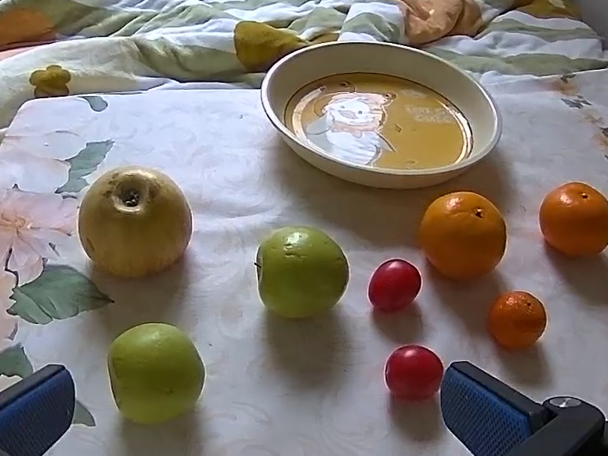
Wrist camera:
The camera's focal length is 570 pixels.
[request] To wedge a folded napkin into the gap between the green apple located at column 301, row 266 and the orange fruit located at column 463, row 234, which side of the orange fruit located at column 463, row 234 should it go against, from the camera's view: left or right?
Options: left | right
[reply] left
[request] A hand sweeping in sideways from the left side of the frame would come level with which one first, the orange fruit located at column 463, row 234 or the green apple?
Options: the orange fruit | the green apple
[reply] the green apple
